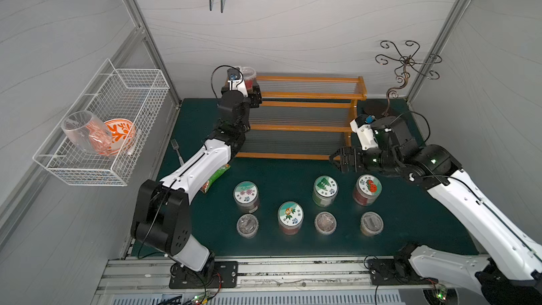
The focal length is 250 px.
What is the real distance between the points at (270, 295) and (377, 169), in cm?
49.5
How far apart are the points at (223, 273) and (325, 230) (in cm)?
33.7
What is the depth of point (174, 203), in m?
0.44
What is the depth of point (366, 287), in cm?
74.2
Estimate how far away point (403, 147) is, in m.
0.51
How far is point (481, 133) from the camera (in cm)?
82.1
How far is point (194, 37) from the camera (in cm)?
103.2
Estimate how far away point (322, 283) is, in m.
0.74
